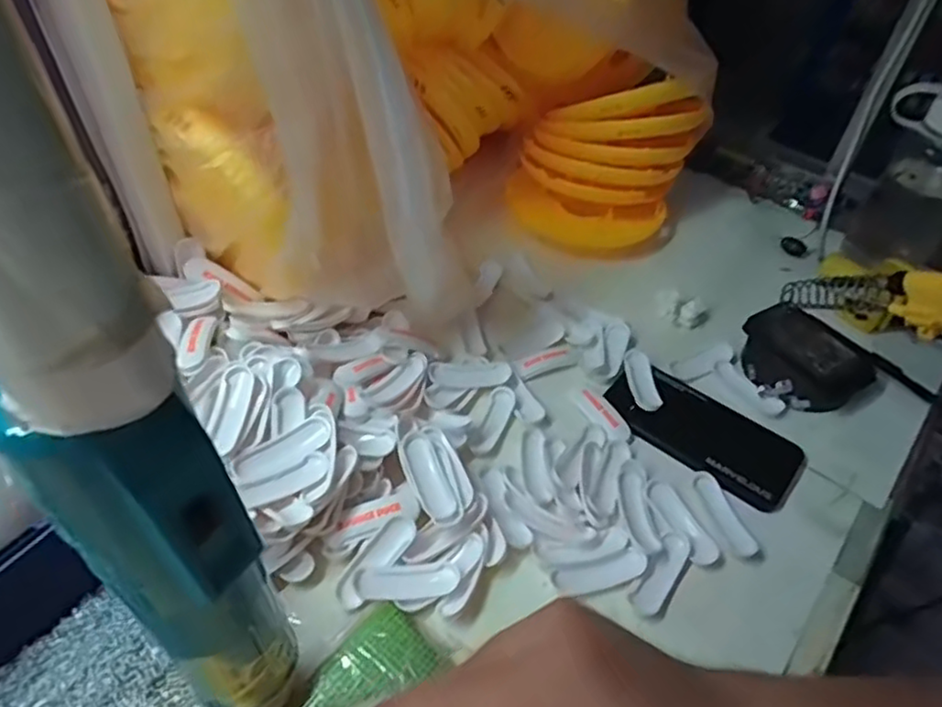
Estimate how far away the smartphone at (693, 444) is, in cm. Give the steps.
Opposite edges: (614, 380), (793, 487)
Physical size across the view: about 17.3 cm
Apparent size = sqrt((793 - 614)^2 + (487 - 380)^2) = 209 px
Focal length: about 660 px
Depth = focal length * physical size / apparent size = 660 * 17.3 / 209 = 54.6 cm
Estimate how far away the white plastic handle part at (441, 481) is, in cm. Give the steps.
Opposite edges: (412, 430), (458, 519)
Physical size across the view: about 7.4 cm
Apparent size = sqrt((458 - 412)^2 + (519 - 430)^2) = 100 px
Depth = focal length * physical size / apparent size = 660 * 7.4 / 100 = 48.8 cm
